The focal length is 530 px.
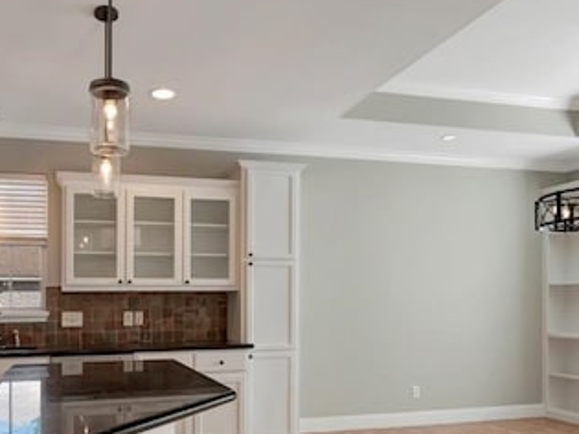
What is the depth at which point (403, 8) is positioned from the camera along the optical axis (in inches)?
118

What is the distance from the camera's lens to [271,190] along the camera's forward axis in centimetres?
470

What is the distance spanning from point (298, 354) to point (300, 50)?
2.51 m

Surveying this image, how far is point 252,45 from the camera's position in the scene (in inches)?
128

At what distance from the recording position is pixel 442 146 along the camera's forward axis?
5.61m

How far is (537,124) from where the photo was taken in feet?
17.6

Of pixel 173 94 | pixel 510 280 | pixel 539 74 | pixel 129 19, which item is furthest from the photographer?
pixel 510 280

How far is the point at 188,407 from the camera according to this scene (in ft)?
4.92

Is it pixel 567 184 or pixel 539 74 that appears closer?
pixel 539 74

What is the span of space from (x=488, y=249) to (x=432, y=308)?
2.96ft

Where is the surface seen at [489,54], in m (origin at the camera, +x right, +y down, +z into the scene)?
(1.38, -1.12, 4.38)

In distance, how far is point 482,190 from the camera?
6.15m

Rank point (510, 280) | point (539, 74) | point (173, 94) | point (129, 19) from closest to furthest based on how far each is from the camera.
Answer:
point (129, 19) → point (173, 94) → point (539, 74) → point (510, 280)

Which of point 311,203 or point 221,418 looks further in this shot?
point 311,203

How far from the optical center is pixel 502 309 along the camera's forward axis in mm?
6040

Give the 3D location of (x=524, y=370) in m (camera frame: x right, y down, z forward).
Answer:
(2.48, 1.70, 6.05)

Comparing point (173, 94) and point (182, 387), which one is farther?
point (173, 94)

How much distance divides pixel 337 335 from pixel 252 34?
3.11m

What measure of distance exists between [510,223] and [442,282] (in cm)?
103

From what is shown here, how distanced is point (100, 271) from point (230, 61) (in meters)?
2.03

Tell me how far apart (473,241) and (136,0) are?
446 centimetres

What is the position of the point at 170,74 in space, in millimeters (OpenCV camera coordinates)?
(-801, -902, 3520)

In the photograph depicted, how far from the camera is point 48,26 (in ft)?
9.30
